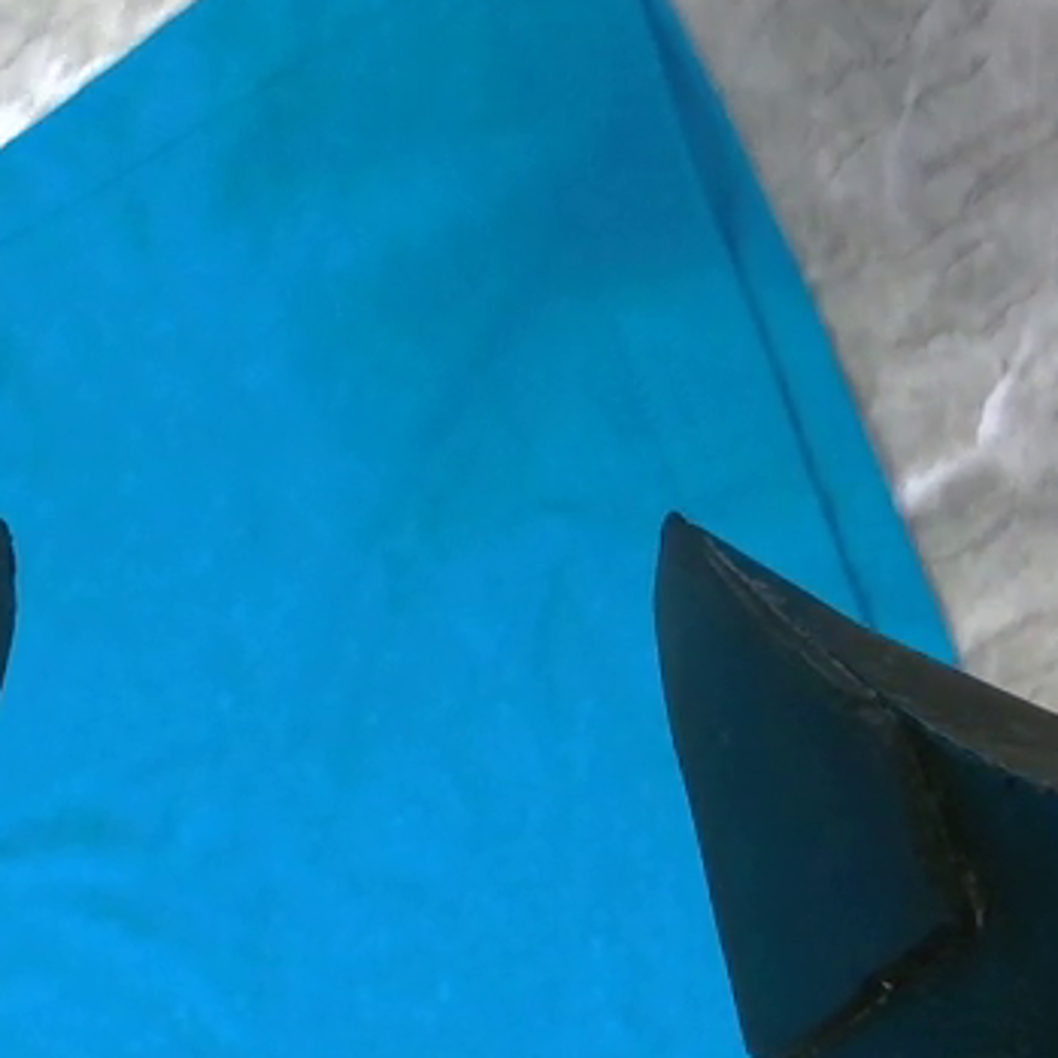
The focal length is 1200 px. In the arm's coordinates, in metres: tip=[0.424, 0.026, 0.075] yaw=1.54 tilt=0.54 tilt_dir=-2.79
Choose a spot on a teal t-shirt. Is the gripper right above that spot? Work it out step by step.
Teal t-shirt: pixel (286, 380)
Where the gripper would land: (419, 386)
Offset right in the picture ≈ -0.023 m
Offset up in the picture ≈ -0.001 m
Picture right, in the arm's axes = (cos(yaw), sin(yaw)) = (cos(1.54), sin(1.54)) = (0.031, 1.000)
Picture up, in the arm's axes = (-sin(yaw), cos(yaw)) = (-1.000, 0.031)
Move = offset right · picture right + offset up · picture up = -0.023 · (0.031, 1.000) + (-0.001) · (-1.000, 0.031) = (0.000, -0.023) m
New position = tip + move = (0.424, 0.026) + (0.000, -0.023) = (0.424, 0.003) m
Length of the move = √(0.000² + (-0.023)²) = 0.023 m
Lined up (within 0.02 m)? 0.023 ≥ 0.02, so no
